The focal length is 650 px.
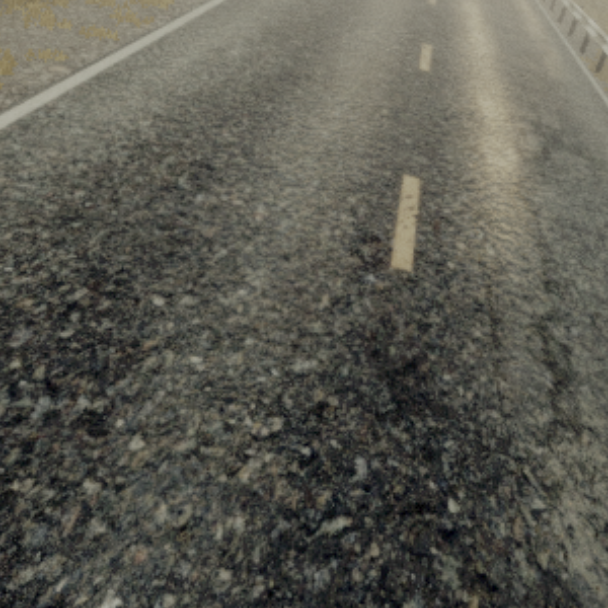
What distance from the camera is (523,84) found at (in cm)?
1048

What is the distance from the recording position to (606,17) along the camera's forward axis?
58.4 feet

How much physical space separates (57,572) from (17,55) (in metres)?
6.56

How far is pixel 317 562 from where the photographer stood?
10.2ft

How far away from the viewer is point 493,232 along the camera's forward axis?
5.88 meters

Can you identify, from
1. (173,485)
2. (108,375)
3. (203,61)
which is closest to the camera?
(173,485)

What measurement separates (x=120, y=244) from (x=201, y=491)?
2.14 m

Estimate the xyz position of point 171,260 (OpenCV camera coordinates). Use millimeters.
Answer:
(-871, -331, 4756)

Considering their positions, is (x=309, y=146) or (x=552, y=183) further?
(x=552, y=183)

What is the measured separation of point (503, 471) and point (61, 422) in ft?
7.55

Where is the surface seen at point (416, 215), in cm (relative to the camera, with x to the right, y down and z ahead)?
(105, -82, 584)

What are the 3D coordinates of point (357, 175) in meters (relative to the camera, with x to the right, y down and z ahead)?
(0.54, -1.28, 6.30)

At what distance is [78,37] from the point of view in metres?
8.63

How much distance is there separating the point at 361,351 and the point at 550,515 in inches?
58.7

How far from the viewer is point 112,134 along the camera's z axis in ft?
20.3

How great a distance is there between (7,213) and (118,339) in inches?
61.8

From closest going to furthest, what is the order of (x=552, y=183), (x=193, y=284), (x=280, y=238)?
(x=193, y=284)
(x=280, y=238)
(x=552, y=183)

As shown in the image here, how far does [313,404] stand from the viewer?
3.85 m

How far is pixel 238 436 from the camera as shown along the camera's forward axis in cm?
361

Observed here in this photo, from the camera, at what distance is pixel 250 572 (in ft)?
10.0

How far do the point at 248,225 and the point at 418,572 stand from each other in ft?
9.79

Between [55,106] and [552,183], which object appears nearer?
[55,106]

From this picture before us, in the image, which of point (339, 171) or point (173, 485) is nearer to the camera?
point (173, 485)
